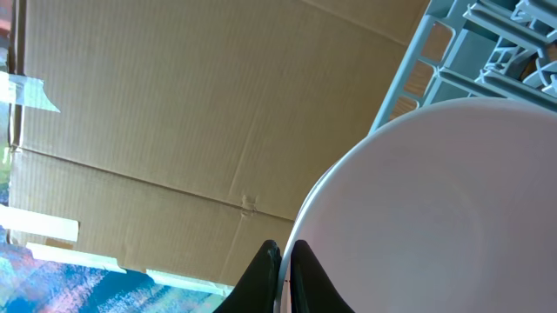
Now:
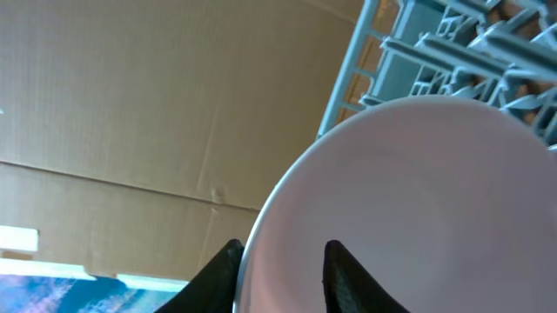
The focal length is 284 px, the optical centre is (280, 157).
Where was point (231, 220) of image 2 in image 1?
[259, 226]
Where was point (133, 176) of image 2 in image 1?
[170, 177]
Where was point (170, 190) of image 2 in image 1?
[203, 193]
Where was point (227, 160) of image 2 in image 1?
[260, 168]
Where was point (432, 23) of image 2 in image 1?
[484, 51]
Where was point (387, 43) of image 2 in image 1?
[440, 73]
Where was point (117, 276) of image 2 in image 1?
[147, 271]
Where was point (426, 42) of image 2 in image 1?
[486, 78]
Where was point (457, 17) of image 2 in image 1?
[511, 48]
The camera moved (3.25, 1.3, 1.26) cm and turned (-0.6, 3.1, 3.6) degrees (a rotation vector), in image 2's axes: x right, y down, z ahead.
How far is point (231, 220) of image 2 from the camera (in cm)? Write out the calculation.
Match in image 1: (259, 226)
Lens distortion: small
With the camera's turn undone = (259, 226) rotated by (0.6, -3.1, -3.6) degrees = (248, 225)
Parallax in x = 248 - 231 = 17 px
Pixels from centre = 248 - 280 = -32 px
Depth = (focal length * move right - pixels from centre * move ahead) / parallax = (284 * 3.25 - (-32) * 1.26) / 17 = (923 - (-40.32)) / 17 = 963.32 / 17 = 56.7 cm
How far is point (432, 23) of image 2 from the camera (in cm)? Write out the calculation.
Match in image 1: (484, 51)
Lens distortion: small
With the camera's turn undone = (484, 51) rotated by (0.6, -3.1, -3.6) degrees = (456, 40)
Parallax in x = 456 - 432 = 24 px
Pixels from centre = 456 - 280 = 176 px
Depth = (focal length * move right - pixels from centre * move ahead) / parallax = (284 * 3.25 - 176 * 1.26) / 24 = (923 - 221.76) / 24 = 701.24 / 24 = 29.2 cm
